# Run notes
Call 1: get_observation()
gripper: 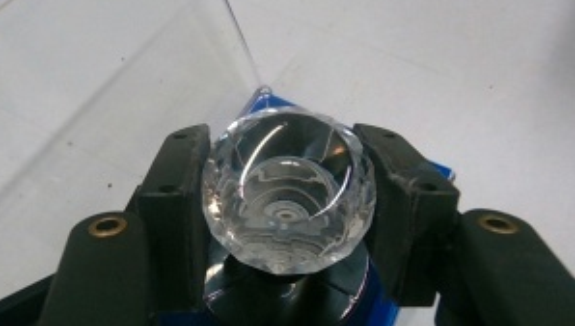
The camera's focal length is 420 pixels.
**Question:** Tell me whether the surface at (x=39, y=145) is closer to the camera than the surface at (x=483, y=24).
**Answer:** Yes

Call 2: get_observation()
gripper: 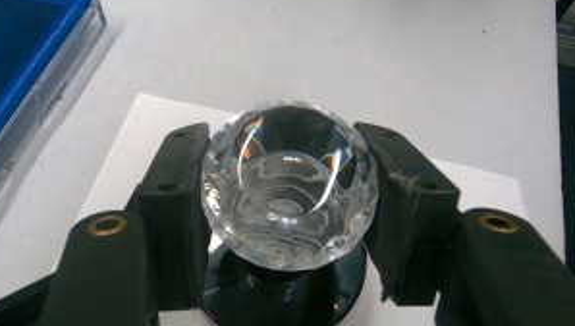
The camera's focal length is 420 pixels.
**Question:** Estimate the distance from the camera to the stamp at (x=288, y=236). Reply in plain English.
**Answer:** I'd estimate 8.4cm.

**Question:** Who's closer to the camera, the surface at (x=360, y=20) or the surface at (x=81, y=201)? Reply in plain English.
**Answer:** The surface at (x=81, y=201) sits closer.

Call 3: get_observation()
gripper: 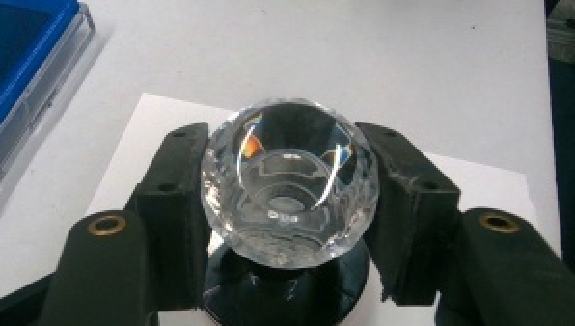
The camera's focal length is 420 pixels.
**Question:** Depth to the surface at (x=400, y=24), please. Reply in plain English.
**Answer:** Somewhere near 19.5cm.

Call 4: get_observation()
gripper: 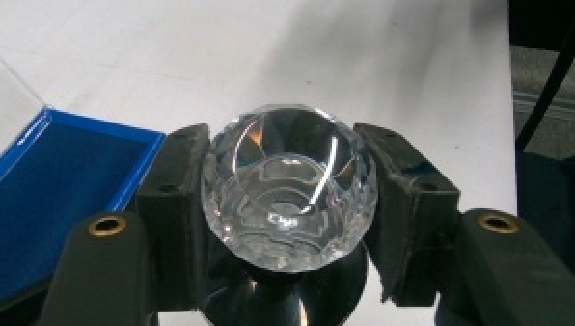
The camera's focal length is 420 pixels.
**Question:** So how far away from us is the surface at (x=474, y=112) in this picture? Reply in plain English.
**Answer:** Close to 27.4cm.

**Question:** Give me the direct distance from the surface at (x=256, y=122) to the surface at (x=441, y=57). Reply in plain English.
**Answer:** roughly 25.0cm

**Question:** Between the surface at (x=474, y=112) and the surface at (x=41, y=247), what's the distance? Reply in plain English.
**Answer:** The distance is about 25.9cm.

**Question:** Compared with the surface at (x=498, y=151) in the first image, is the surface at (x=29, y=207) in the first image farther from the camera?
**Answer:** No

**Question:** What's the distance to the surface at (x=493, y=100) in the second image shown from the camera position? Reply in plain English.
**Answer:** Looks like 17.8cm.

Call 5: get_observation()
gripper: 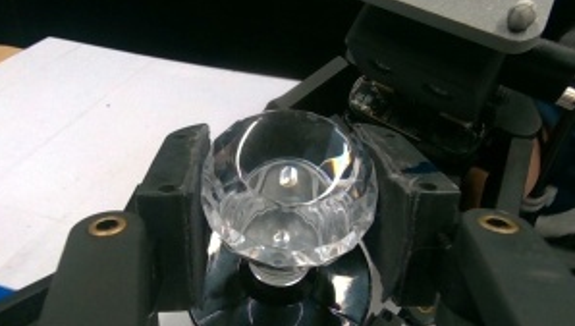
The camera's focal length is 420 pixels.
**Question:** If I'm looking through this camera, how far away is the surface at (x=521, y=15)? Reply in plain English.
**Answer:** Depth: 9.7cm.

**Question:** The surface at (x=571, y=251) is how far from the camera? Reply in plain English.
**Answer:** It's about 125.8cm away.

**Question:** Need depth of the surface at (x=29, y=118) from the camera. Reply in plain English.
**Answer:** 37.1cm, roughly.

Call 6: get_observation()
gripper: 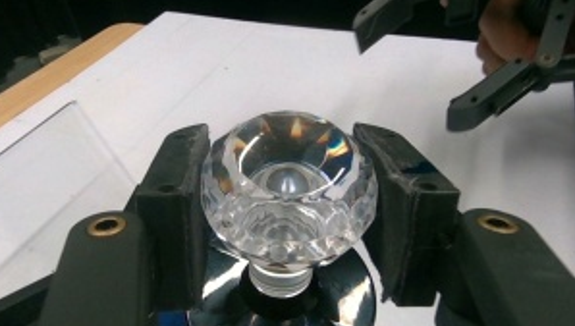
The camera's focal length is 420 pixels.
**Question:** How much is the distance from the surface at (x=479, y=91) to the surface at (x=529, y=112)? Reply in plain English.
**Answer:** Roughly 20.8cm.

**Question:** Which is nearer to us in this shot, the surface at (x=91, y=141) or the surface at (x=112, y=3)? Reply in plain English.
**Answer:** the surface at (x=91, y=141)

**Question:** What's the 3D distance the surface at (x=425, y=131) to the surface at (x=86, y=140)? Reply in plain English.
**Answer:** Straight line: 26.4cm.

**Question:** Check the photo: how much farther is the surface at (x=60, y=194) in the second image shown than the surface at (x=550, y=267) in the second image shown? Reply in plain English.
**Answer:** Approximately 7.5cm.

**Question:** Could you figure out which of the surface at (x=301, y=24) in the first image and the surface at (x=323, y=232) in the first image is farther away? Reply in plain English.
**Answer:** Probably the surface at (x=301, y=24) in the first image.

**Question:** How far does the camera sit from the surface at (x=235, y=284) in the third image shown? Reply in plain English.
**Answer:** 10.7cm.

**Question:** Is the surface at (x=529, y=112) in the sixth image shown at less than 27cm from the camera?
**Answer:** No

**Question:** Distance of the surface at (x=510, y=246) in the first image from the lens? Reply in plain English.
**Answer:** Roughly 7.1cm from the viewpoint.

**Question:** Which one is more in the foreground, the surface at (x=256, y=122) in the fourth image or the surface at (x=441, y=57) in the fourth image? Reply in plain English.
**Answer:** The surface at (x=256, y=122) in the fourth image is closer to the camera.

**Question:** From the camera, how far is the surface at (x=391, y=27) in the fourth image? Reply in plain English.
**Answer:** It's roughly 33.4cm from the lens.

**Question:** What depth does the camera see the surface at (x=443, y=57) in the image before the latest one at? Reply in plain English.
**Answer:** Close to 12.1cm.

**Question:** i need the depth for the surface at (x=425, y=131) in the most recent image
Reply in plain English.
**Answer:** About 36.1cm from the camera.

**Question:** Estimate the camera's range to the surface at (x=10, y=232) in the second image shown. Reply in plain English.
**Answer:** 13.0cm, roughly.

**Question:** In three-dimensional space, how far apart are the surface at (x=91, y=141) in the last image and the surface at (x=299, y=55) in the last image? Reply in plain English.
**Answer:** Best guess: 28.5cm.

